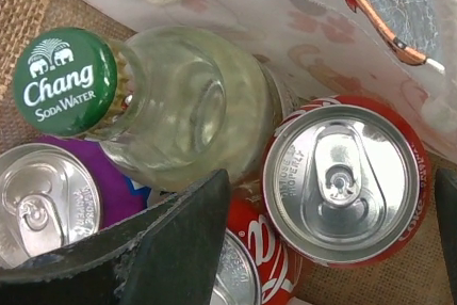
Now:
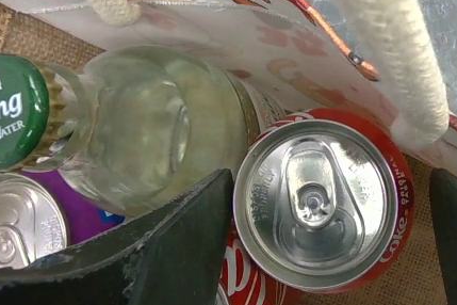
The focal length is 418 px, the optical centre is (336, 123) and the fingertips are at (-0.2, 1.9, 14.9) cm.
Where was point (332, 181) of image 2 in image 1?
[358, 163]
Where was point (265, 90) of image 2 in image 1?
[281, 75]
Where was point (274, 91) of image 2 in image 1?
[289, 77]
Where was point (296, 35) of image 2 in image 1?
[327, 22]
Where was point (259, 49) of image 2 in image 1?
[285, 34]
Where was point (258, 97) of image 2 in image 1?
[279, 82]
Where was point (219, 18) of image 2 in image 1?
[254, 2]
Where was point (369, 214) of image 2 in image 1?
[390, 196]
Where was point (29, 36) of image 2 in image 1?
[65, 12]
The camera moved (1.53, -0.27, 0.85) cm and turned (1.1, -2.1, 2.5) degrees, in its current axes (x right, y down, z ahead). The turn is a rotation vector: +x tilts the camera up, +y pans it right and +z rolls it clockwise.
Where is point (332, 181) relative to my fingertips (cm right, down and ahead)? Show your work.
Same point in image 1: (358, 163)
Lens distortion: small
Corrected for the turn = (358, 163) rotated by (-1.1, 2.1, -2.5) degrees = (375, 170)
Shift in x = 375 - 332 = 43 px
Pixels from centre = 375 - 336 = 39 px
Depth = (focal length · move right - pixels from centre · move ahead) / shift = (418 · 1.53 - 39 · 0.85) / 43 = (639.54 - 33.15) / 43 = 606.39 / 43 = 14.1 cm
Right of the camera = (x - centre x) · depth / focal length = (332 - 336) · 14.1 / 418 = -0.1 cm
Down from the camera = (y - centre y) · depth / focal length = (181 - 123) · 14.1 / 418 = 2.0 cm
Offset = (right, down, depth) - fingertips = (-0.1, 2.0, 14.1) - (-0.2, 1.9, 14.9) = (0.1, 0.1, -0.8) cm
Between the fingers? yes
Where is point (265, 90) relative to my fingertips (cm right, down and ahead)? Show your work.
Same point in image 1: (281, 75)
Lens distortion: small
Corrected for the turn = (281, 75) rotated by (-1.1, 2.1, -2.5) degrees = (295, 85)
Shift in x = 295 - 265 = 30 px
Pixels from centre = 295 - 336 = -41 px
Depth = (focal length · move right - pixels from centre · move ahead) / shift = (418 · 1.53 - (-41) · 0.85) / 30 = (639.54 - (-34.85)) / 30 = 674.39 / 30 = 22.5 cm
Right of the camera = (x - centre x) · depth / focal length = (265 - 336) · 22.5 / 418 = -3.8 cm
Down from the camera = (y - centre y) · depth / focal length = (90 - 123) · 22.5 / 418 = -1.8 cm
Offset = (right, down, depth) - fingertips = (-3.8, -1.8, 22.5) - (-0.2, 1.9, 14.9) = (-3.6, -3.7, 7.6) cm
Between the fingers? no
